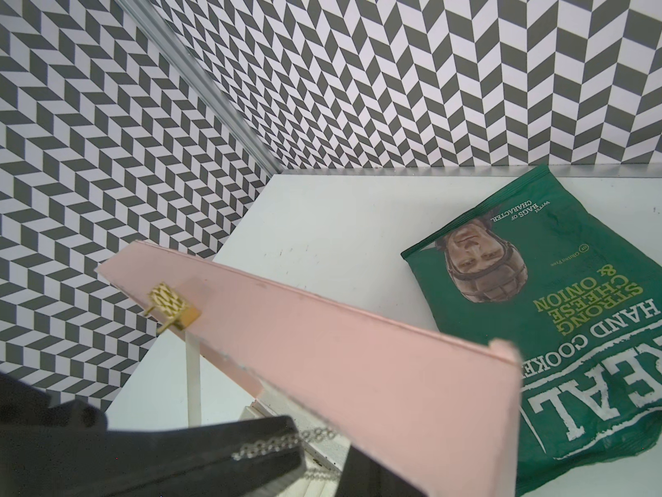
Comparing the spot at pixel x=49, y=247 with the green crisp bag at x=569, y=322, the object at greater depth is the spot at pixel x=49, y=247.
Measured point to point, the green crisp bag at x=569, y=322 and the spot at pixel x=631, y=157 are 190 mm apart.
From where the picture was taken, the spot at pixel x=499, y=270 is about 273 mm away.
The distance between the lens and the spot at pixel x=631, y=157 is 257 mm.
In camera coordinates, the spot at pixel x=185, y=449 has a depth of 76 mm.
